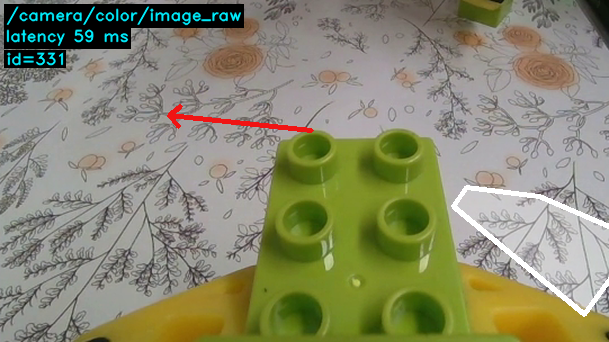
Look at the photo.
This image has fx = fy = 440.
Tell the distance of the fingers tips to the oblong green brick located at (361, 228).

~2.6 cm.

